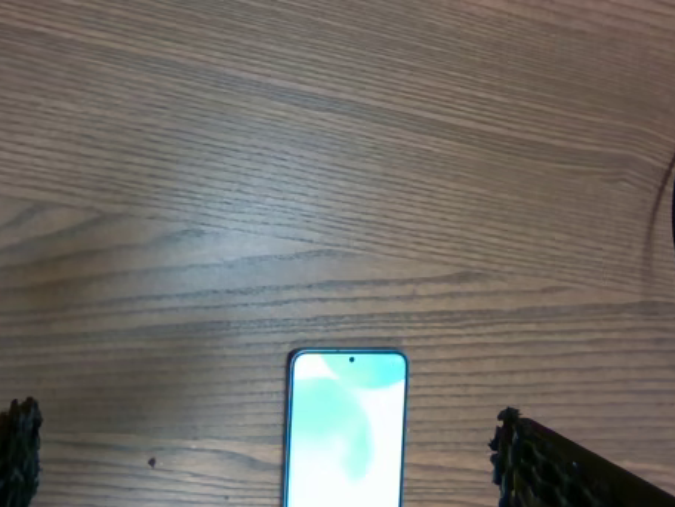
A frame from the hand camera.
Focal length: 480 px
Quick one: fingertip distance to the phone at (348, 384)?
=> Roughly 20.1 cm.
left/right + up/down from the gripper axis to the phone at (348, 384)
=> 4.6 cm right, then 11.7 cm down.
